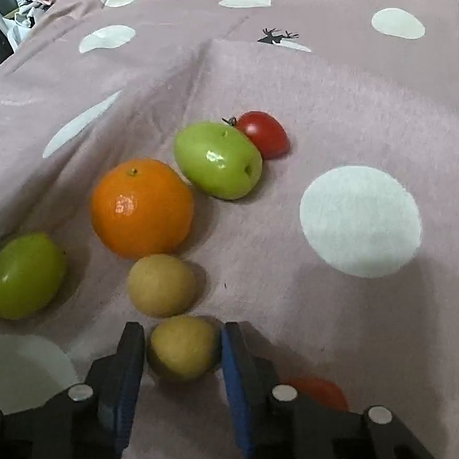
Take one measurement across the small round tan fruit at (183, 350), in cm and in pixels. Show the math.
Physical size: about 2.5 cm
Edge pixels: (183, 314), (183, 382)
Size in pixels = 382 - 314 = 68 px
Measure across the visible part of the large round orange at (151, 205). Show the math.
Physical size: about 4.6 cm
Edge pixels: (90, 218), (192, 197)
Size in pixels = sqrt((192 - 90)^2 + (218 - 197)^2) = 104 px
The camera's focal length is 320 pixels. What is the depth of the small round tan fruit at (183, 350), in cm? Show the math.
Distance from the camera = focal length * physical size / size in pixels = 320 * 2.5 / 68 = 11.8 cm
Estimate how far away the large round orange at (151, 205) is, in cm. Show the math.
Distance from the camera = focal length * physical size / size in pixels = 320 * 4.6 / 104 = 14.2 cm
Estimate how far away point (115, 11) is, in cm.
35.9
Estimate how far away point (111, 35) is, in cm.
31.1
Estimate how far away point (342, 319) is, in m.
0.123
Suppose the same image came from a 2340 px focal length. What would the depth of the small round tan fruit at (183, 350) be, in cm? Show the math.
Distance from the camera = focal length * physical size / size in pixels = 2340 * 2.5 / 68 = 86.0 cm
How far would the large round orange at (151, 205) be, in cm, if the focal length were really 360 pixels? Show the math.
Distance from the camera = focal length * physical size / size in pixels = 360 * 4.6 / 104 = 15.9 cm
